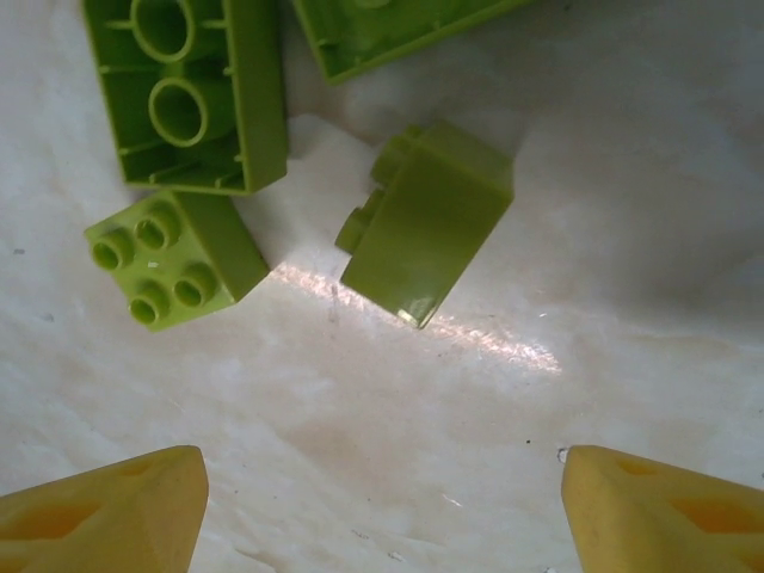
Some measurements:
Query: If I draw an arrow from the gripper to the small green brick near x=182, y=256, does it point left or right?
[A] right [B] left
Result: B
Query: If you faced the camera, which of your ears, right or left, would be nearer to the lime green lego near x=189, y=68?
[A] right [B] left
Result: A
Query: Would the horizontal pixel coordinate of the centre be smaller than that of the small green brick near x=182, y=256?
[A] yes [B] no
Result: B
